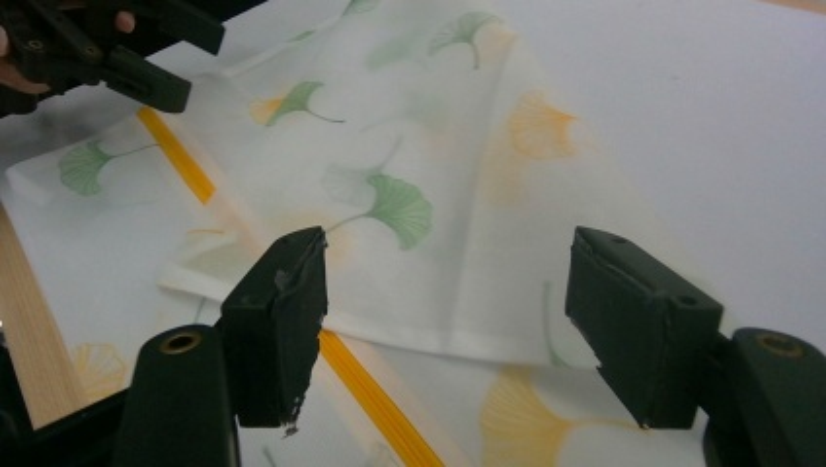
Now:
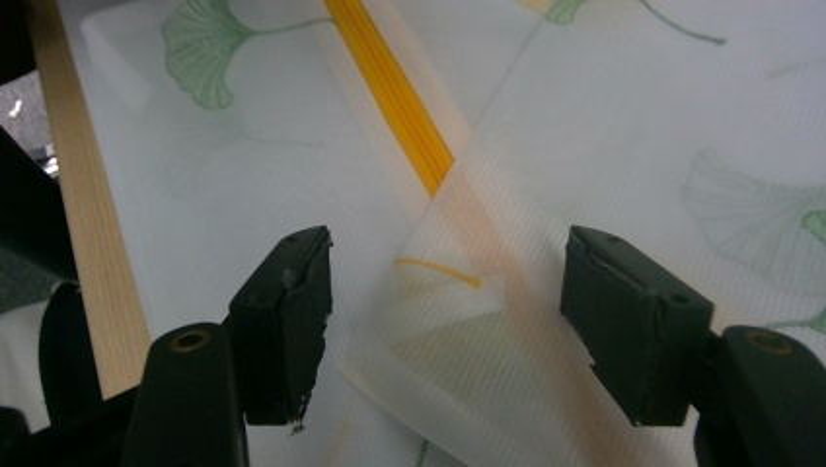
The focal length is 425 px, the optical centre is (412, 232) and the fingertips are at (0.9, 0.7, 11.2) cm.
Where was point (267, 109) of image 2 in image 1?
[121, 190]
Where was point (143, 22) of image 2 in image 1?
[46, 162]
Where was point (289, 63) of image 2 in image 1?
[133, 167]
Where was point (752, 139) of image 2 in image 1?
[353, 155]
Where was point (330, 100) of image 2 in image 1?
[155, 179]
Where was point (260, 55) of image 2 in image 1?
[116, 167]
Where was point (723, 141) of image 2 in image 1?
[341, 158]
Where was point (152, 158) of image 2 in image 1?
[53, 226]
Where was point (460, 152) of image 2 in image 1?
[219, 185]
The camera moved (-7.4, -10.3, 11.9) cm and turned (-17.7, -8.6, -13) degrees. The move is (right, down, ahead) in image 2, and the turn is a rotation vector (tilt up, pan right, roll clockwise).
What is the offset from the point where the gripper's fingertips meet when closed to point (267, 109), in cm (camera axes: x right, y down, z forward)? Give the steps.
In image 1: (121, 190)
Lens distortion: small
Corrected for the turn = (121, 190) rotated by (17.7, 8.6, 13) degrees = (214, -1)
Disparity in y = -1 - 109 = -110 px
Pixels from centre = -1 - 232 = -233 px
Depth = (focal length * move down - pixels from centre * move ahead) / disparity = (425 * (-10.3) - (-233) * 11.9) / (-110) = (-4377.5 - (-2772.7)) / (-110) = -1604.8 / (-110) = 14.6 cm
Right of the camera = (x - centre x) * depth / focal length = (267 - 412) * 14.6 / 425 = -5.0 cm
Down from the camera = (y - centre y) * depth / focal length = (109 - 232) * 14.6 / 425 = -4.2 cm
From the fingertips = (right, down, depth) - fingertips = (-5.0, -4.2, 14.6) - (0.9, 0.7, 11.2) = (-5.9, -4.9, 3.4) cm
Between the fingers? no
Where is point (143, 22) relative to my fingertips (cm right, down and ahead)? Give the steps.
In image 1: (46, 162)
Lens distortion: small
Corrected for the turn = (46, 162) rotated by (17.7, 8.6, 13) degrees = (146, -47)
Disparity in y = -47 - 22 = -69 px
Pixels from centre = -47 - 232 = -279 px
Depth = (focal length * move down - pixels from centre * move ahead) / disparity = (425 * (-10.3) - (-279) * 11.9) / (-69) = (-4377.5 - (-3320.1)) / (-69) = -1057.4 / (-69) = 15.3 cm
Right of the camera ≈ -9.8 cm
Down from the camera ≈ -7.7 cm
From the fingertips = (right, down, depth) - fingertips = (-9.8, -7.7, 15.3) - (0.9, 0.7, 11.2) = (-10.7, -8.4, 4.1) cm
Between the fingers? no
